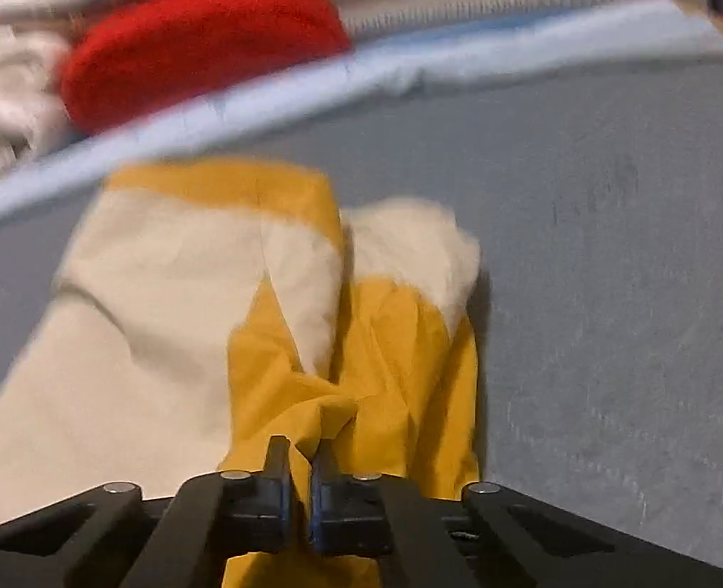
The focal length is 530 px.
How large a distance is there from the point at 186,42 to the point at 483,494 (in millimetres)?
1000

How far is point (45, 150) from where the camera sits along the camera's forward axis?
0.945 m

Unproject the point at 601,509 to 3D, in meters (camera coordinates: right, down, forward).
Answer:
(0.123, 0.105, 0.234)

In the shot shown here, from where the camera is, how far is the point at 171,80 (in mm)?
932

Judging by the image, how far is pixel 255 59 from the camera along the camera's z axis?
0.929 m

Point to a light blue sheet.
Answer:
[450, 55]

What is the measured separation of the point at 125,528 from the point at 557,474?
0.785 ft

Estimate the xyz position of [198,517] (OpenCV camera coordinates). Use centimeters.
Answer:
(-2.5, 3.6, 7.7)

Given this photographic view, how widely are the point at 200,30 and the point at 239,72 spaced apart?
114mm

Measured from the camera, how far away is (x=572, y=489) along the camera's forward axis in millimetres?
249

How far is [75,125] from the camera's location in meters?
0.960

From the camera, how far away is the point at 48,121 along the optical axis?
0.949 meters

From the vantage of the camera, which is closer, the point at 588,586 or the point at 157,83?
the point at 588,586

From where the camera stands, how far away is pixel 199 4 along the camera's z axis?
857 millimetres

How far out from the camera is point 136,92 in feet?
3.068

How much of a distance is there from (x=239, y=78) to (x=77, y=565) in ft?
3.343
